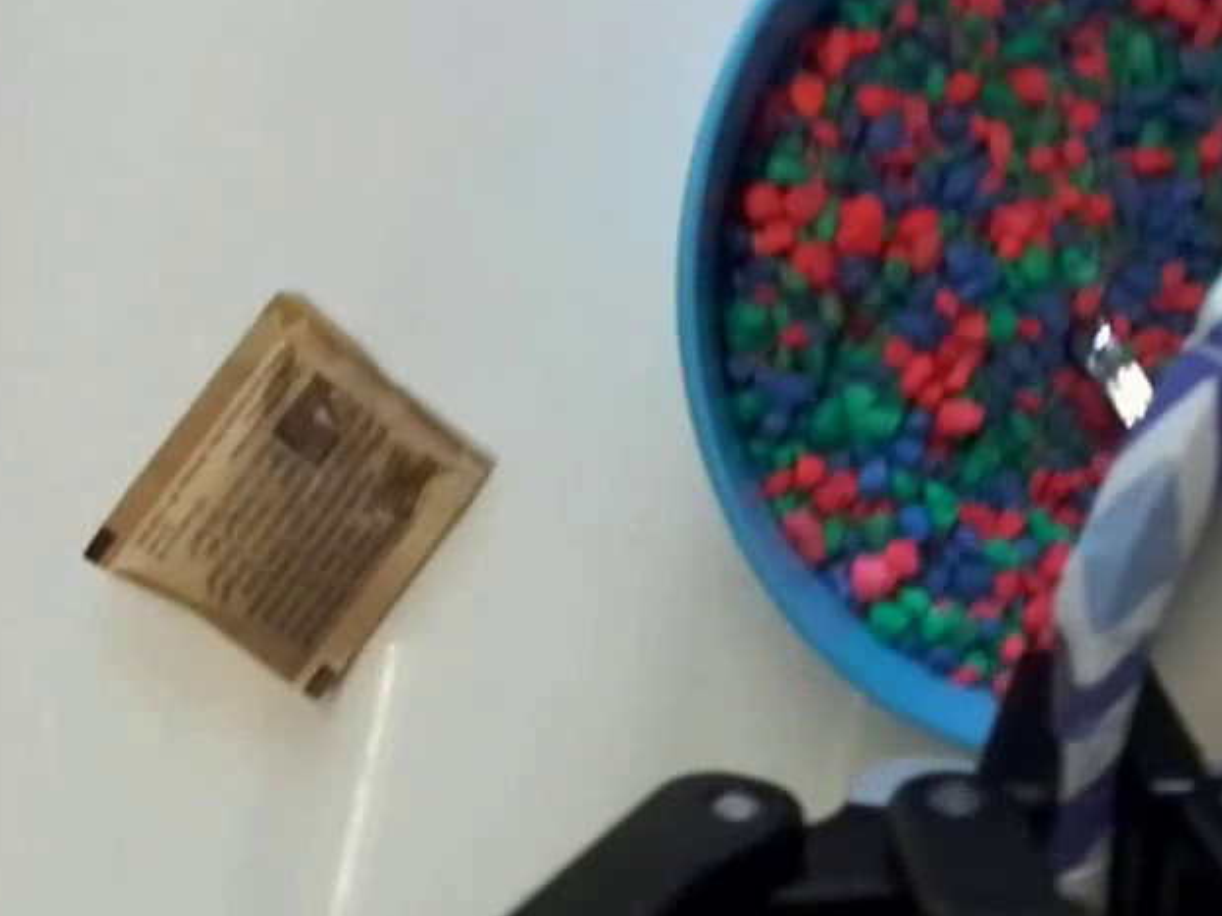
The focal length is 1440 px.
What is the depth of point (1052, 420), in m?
0.28
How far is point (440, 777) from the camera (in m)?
0.29
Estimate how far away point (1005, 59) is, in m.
0.27
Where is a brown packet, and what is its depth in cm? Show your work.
Position in the image: (303, 491)
Opposite edges: (208, 618), (386, 376)
Apparent size = sqrt((386 - 208)^2 + (618 - 376)^2) = 300 px
Actual size: about 5.6 cm
Distance from the camera = focal length * actual size / apparent size = 1440 * 5.6 / 300 = 26.9 cm
